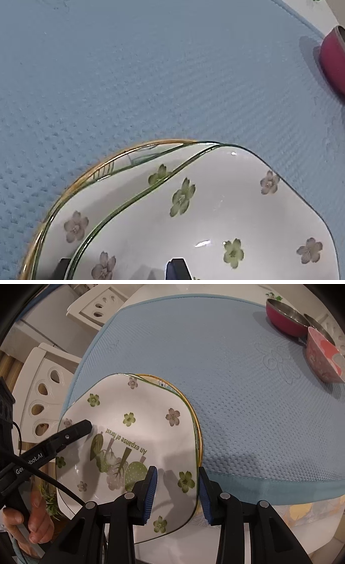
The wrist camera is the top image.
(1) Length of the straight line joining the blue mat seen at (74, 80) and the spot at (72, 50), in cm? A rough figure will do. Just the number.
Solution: 3
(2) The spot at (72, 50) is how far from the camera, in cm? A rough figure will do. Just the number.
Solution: 20
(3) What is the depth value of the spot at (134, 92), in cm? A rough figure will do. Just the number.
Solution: 21
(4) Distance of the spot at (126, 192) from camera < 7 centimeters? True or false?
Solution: False.
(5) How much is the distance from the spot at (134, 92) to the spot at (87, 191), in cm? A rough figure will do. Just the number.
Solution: 11
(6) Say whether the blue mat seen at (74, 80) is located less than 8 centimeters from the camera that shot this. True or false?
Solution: False.
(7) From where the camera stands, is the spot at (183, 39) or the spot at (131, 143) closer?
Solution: spot at (131, 143)
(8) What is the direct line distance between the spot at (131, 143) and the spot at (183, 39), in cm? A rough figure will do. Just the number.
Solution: 13
